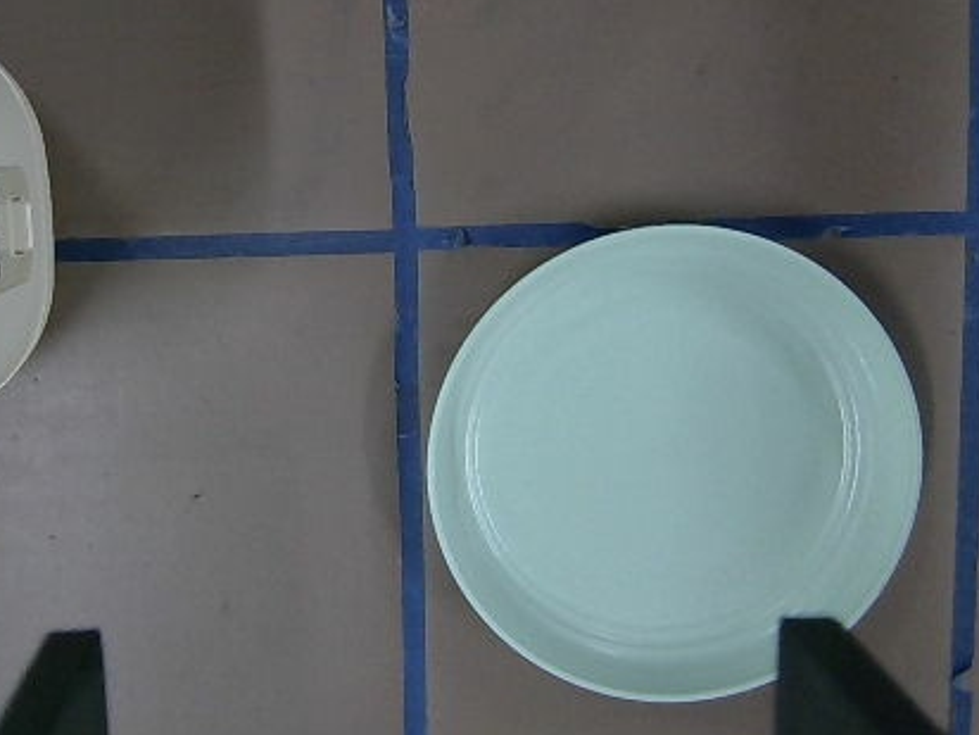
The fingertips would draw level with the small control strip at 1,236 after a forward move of 21.8 cm.
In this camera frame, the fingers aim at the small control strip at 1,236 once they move up.
